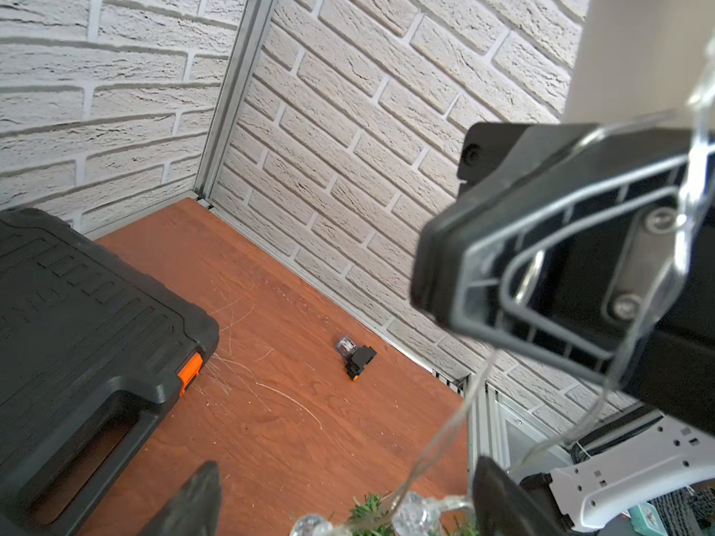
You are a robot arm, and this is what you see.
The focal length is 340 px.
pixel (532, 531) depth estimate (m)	0.07
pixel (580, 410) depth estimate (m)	0.75
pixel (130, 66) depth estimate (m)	0.43
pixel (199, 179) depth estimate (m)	0.71
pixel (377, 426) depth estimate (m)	0.55
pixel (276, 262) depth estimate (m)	0.69
